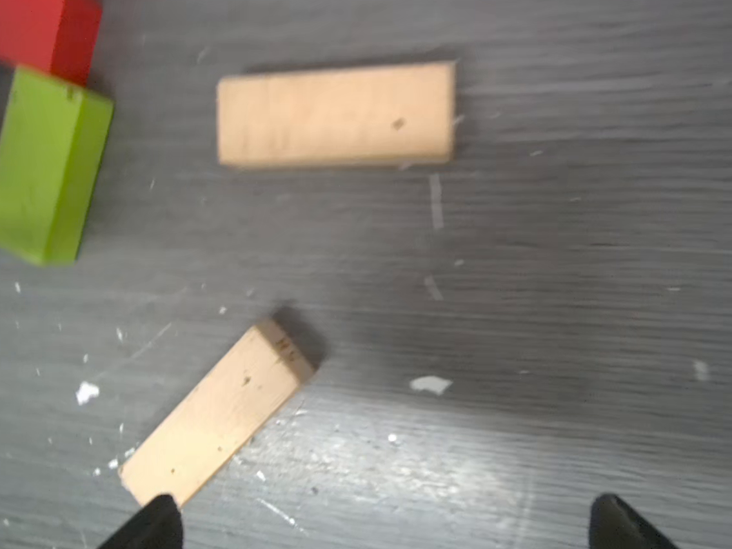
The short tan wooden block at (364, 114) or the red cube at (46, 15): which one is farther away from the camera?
red cube
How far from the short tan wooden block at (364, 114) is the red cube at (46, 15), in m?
0.121
